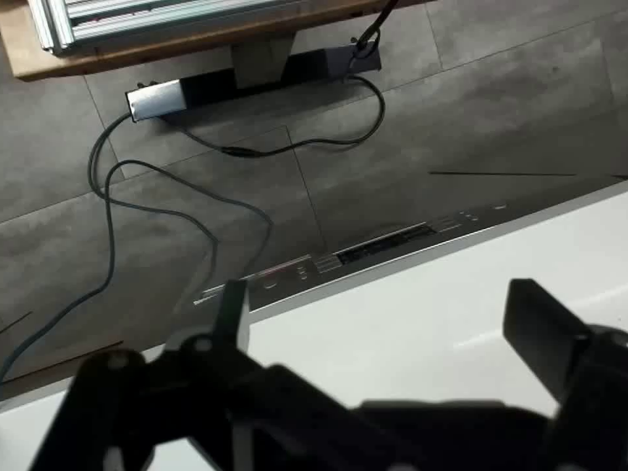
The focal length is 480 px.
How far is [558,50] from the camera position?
1439mm

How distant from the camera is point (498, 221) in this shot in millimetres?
551

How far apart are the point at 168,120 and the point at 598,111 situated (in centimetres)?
125.6

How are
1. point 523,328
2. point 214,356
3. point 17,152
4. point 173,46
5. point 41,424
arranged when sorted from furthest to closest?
point 17,152
point 173,46
point 41,424
point 523,328
point 214,356

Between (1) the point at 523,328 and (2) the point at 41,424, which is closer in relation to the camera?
(1) the point at 523,328

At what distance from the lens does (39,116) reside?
1277 mm

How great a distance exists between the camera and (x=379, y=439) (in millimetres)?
77

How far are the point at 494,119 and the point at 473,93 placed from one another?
9.8cm

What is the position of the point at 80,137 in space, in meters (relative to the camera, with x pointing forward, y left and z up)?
(1.297, 0.645, 0.273)

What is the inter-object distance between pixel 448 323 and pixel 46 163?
1.215 m

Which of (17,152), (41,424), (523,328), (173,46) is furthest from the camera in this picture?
(17,152)

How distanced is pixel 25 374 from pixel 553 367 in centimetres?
68.3

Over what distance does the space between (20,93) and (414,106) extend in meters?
1.093

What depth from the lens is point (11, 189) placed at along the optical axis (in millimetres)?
1293

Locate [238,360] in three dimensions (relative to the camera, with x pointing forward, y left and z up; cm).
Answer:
(10.7, 1.7, -2.8)

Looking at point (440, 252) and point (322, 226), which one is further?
point (322, 226)

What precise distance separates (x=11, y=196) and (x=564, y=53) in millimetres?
1633

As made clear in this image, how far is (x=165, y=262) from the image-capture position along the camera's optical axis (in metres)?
1.379

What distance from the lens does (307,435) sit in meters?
0.080

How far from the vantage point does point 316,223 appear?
1.406m

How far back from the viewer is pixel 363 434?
0.255 feet

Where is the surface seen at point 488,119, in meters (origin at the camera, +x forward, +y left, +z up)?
(1.437, -0.510, 0.340)

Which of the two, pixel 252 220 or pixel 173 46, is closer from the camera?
pixel 173 46
